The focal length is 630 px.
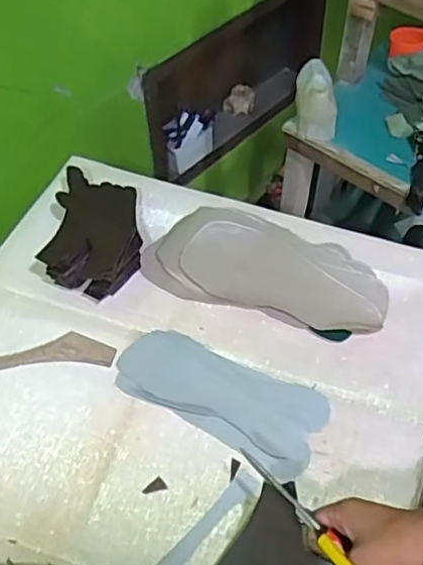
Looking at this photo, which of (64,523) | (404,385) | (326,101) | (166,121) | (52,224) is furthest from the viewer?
(166,121)

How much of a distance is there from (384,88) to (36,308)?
77.7 centimetres

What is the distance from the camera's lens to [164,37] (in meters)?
1.357

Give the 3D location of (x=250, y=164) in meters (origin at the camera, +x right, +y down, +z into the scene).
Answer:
(0.103, -0.310, 1.642)

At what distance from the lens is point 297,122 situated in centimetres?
111.4

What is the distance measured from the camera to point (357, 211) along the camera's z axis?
4.786 ft

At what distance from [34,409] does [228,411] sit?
0.715ft

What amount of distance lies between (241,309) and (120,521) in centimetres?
28.0

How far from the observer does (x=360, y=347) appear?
2.473 feet

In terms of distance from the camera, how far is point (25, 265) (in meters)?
0.839

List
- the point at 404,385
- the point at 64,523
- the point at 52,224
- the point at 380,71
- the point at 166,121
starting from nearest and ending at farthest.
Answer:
the point at 64,523
the point at 404,385
the point at 52,224
the point at 380,71
the point at 166,121

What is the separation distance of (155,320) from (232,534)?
0.895 ft

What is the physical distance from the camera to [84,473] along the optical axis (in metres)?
0.689

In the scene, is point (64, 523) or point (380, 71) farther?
point (380, 71)

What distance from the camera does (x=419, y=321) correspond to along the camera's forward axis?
767 mm

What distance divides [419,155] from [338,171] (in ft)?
0.471

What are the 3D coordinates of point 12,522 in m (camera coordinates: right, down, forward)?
(-0.200, 0.242, 0.658)

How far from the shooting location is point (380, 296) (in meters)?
0.778

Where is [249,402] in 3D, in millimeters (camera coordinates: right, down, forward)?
(44, 137, 723)

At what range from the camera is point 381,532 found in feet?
1.685

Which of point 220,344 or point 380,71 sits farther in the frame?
point 380,71

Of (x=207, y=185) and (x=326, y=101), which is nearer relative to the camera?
(x=326, y=101)

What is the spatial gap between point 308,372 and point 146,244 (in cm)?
28.4
